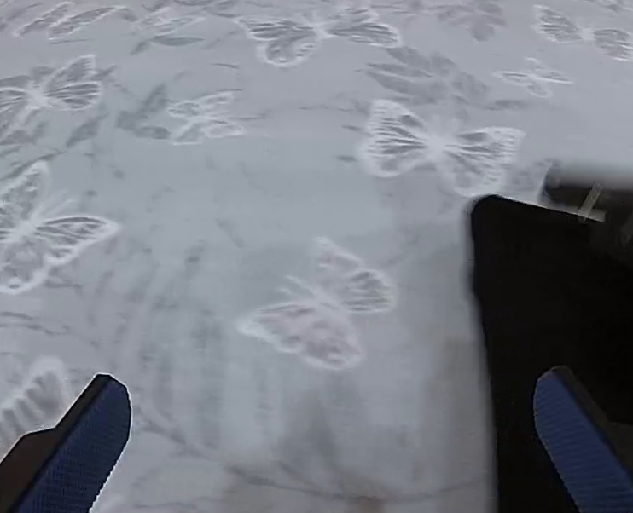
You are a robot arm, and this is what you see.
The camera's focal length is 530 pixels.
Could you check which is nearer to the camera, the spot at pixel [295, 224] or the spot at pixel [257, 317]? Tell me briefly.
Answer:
The spot at pixel [257, 317] is in front.
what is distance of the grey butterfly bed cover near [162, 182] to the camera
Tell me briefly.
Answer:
Maybe 32 centimetres.
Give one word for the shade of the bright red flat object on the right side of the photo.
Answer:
Black
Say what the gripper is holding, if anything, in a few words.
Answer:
Nothing, it is empty
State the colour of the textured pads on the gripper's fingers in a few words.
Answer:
Dark blue
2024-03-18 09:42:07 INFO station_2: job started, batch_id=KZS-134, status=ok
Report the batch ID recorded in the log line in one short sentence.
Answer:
The batch ID is KZS-134.
